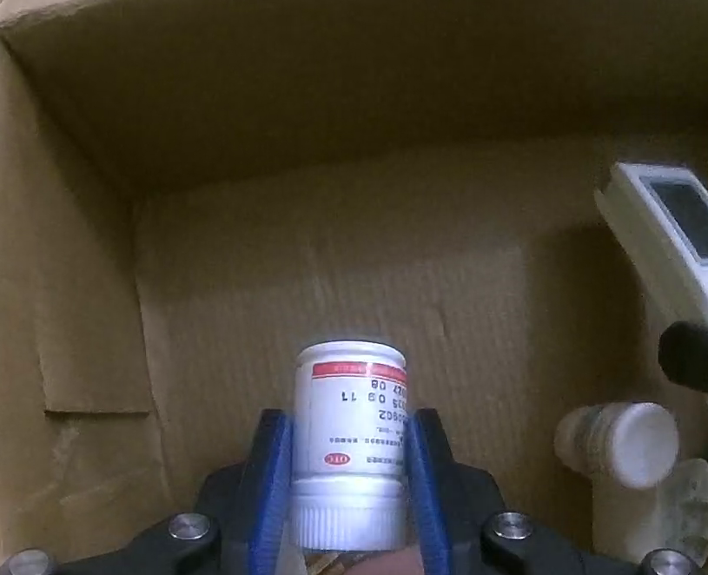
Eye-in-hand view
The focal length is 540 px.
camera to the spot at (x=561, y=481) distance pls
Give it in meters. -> 0.180 m.
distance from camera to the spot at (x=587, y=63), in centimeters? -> 15.1 cm.
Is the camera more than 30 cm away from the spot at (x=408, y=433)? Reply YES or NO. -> NO.
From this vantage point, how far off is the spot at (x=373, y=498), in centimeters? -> 10.8 cm.
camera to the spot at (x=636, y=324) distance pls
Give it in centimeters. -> 19.7 cm.
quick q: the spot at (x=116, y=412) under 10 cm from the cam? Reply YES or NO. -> NO.
